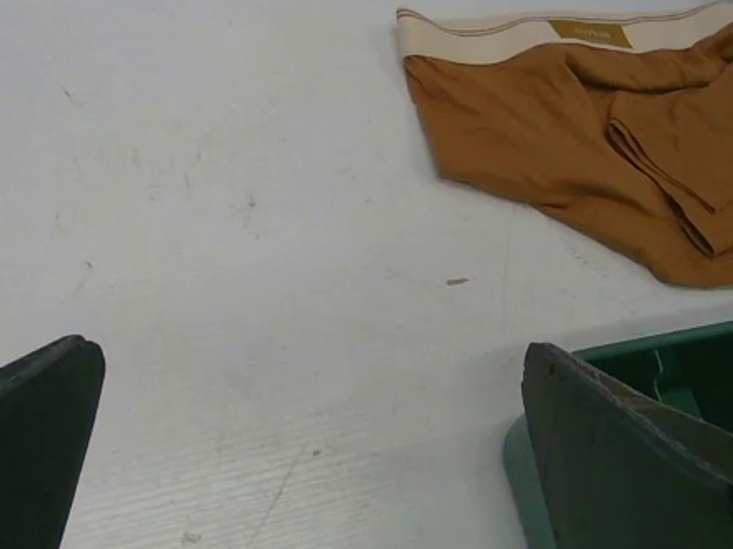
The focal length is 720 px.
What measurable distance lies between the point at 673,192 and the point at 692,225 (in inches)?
0.88

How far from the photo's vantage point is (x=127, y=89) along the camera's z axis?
0.436 metres

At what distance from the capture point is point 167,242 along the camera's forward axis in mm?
397

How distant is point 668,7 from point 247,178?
1.081ft

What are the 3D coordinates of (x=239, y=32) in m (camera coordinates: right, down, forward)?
(-0.083, -0.157, 0.463)

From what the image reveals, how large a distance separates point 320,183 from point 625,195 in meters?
0.180

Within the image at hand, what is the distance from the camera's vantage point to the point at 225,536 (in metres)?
0.339

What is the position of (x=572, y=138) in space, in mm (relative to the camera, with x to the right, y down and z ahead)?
(124, -82, 441)

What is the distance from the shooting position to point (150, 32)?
455 mm

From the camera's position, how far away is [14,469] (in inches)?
4.28

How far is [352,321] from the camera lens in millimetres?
392

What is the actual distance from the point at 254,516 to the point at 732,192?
0.338 metres

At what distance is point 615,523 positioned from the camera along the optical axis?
0.334 feet

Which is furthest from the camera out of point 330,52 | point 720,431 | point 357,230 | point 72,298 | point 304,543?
point 330,52

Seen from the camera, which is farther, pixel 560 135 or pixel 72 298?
pixel 560 135

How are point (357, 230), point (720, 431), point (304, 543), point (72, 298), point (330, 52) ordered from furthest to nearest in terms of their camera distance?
point (330, 52), point (357, 230), point (72, 298), point (304, 543), point (720, 431)

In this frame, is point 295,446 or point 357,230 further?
point 357,230

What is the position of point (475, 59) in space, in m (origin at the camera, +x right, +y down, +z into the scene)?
(0.069, -0.139, 0.466)

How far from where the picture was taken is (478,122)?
443 millimetres

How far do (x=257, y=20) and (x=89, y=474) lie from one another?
0.299 metres

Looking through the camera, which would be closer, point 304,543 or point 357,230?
point 304,543

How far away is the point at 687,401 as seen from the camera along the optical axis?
395 mm

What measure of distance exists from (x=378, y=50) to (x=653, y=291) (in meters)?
0.227
